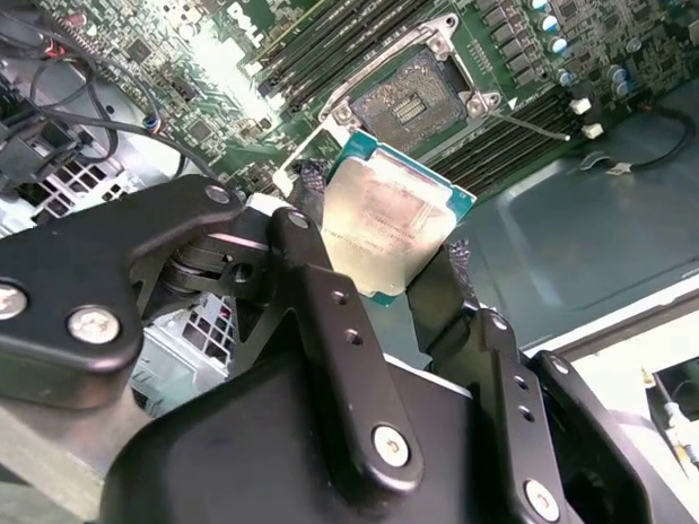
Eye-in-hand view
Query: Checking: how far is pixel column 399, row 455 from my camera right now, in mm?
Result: 62
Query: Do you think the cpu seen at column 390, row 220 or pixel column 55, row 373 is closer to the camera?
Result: pixel column 55, row 373
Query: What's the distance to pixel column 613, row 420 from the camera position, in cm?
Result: 10.1
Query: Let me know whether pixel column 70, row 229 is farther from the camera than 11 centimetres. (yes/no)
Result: No.
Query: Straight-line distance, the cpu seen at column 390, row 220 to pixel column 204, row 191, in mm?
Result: 61
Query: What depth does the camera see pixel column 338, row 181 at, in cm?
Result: 13.6
